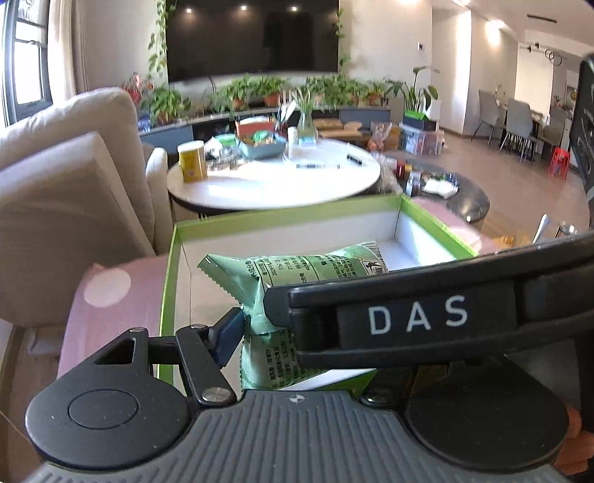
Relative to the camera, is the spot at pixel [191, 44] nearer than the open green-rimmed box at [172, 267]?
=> no
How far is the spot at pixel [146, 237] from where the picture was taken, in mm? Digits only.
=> 544
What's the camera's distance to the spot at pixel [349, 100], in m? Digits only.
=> 2.346
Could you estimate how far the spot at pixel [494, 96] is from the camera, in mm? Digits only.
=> 2891
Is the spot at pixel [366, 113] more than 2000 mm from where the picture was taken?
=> yes
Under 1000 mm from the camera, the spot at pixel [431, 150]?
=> no
